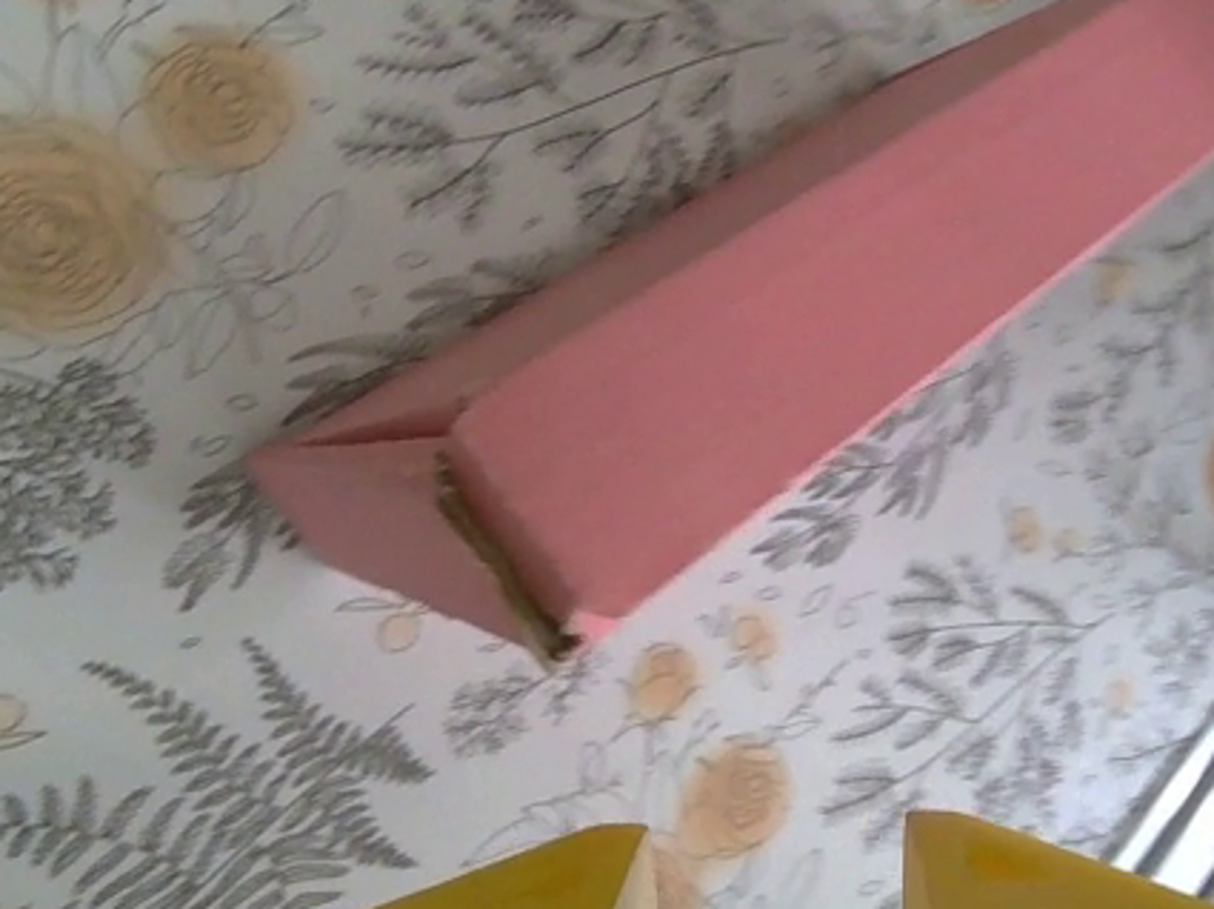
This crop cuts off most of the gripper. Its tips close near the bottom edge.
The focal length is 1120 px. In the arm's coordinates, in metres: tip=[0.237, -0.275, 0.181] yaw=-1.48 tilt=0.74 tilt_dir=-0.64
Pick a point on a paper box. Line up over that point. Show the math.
Paper box: at (544, 473)
Where the gripper would land: (359, 676)
Offset right in the picture ≈ -0.009 m (measured in the arm's xy plane; from this camera angle, the point appears right of the landing spot)
Offset up in the picture ≈ 0.035 m
Picture right, in the arm's axes = (cos(yaw), sin(yaw)) = (cos(-1.48), sin(-1.48)) = (0.091, -0.996)
Picture up, in the arm's axes = (-sin(yaw), cos(yaw)) = (0.996, 0.091)
Move = offset right × picture right + offset up × picture up = -0.009 × (0.091, -0.996) + 0.035 × (0.996, 0.091) = (0.034, 0.012) m
Goal = tip + move = (0.237, -0.275) + (0.034, 0.012) = (0.271, -0.263) m
Distance to move = √(0.034² + 0.012²) = 0.036 m
Lined up already (within 0.02 m)? 0.036 ≥ 0.02, so no
